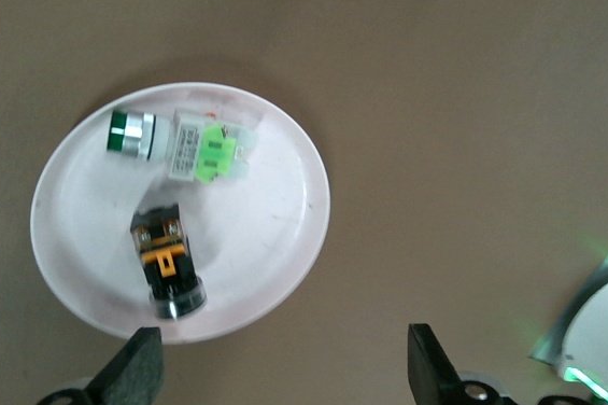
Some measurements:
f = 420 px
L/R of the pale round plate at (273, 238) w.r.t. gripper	left
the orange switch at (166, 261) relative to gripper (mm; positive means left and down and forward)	(80, -4, 88)
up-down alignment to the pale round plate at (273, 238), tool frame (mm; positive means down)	-2
